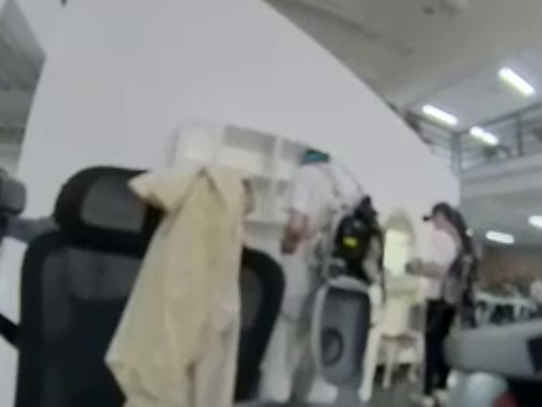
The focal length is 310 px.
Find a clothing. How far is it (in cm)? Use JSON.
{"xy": [185, 306], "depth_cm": 42.0}
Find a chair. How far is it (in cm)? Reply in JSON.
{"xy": [61, 329], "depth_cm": 52.5}
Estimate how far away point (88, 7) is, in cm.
192.7
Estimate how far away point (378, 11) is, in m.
5.096
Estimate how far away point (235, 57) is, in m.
2.331
